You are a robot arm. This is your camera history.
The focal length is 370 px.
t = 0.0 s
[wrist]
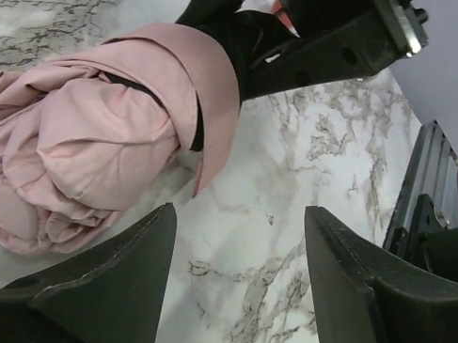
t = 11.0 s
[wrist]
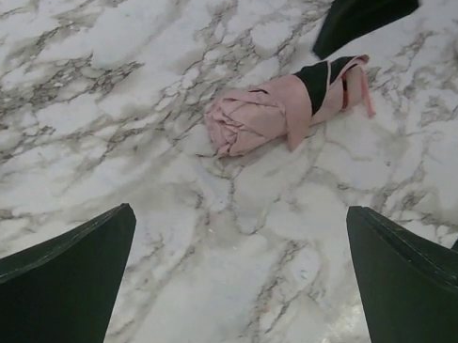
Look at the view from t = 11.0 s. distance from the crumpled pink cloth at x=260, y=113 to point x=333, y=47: 9.4 cm
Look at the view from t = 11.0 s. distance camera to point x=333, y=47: 27.2 cm
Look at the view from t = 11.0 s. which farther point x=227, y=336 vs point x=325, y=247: point x=325, y=247
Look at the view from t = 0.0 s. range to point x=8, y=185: 12.3 cm
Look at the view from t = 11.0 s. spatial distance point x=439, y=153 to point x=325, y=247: 20.3 cm
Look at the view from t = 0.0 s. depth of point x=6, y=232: 13.6 cm
